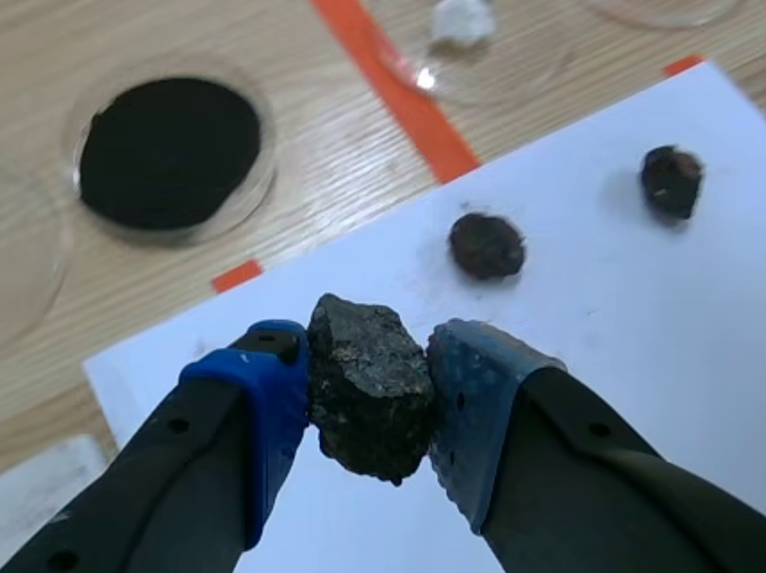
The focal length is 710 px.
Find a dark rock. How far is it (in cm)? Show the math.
Pixel: (368, 381)
Edge pixels: (369, 306), (373, 476)
Apparent span = sqrt((373 - 369)^2 + (476 - 306)^2) = 170 px
Real span: about 3.5 cm
Depth = focal length * real span / apparent span = 710 * 3.5 / 170 = 14.6 cm
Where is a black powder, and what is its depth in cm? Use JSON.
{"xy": [172, 154], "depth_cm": 29.7}
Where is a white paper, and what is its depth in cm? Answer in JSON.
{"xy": [731, 277], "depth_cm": 27.0}
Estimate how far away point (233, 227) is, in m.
0.285
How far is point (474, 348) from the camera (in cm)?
12.6
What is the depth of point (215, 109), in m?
0.305
